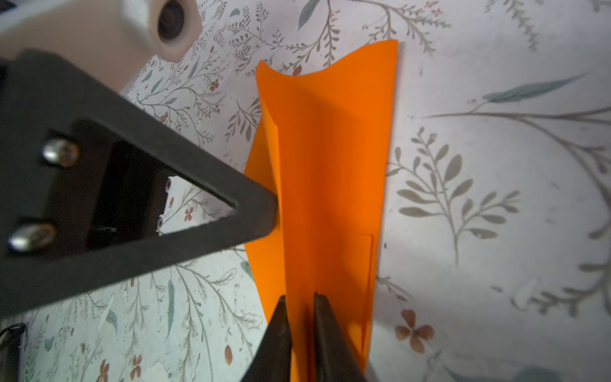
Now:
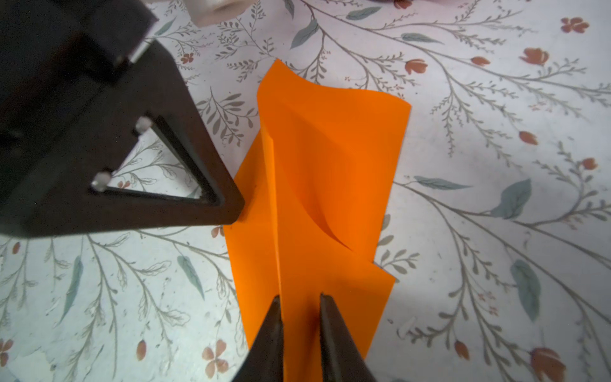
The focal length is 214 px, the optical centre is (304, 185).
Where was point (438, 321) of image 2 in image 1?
[581, 276]
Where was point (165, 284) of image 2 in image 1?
[235, 290]
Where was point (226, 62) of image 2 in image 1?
[245, 72]
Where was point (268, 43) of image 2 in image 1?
[277, 35]
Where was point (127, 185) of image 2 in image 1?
[191, 211]
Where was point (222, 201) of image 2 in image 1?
moved
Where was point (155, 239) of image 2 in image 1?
[220, 251]
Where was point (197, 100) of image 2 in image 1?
[228, 117]
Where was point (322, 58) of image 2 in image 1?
[332, 21]
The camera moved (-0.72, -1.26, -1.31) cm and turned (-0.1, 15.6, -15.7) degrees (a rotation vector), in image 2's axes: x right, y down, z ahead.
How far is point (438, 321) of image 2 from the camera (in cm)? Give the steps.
In image 1: (581, 276)
Lens distortion: small, but non-square pixels can throw off triangulation
Depth by eye ~ 9.7 cm
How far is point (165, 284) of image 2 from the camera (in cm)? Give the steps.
In image 1: (235, 290)
Lens distortion: small, but non-square pixels can throw off triangulation
Depth by eye ~ 12.3 cm
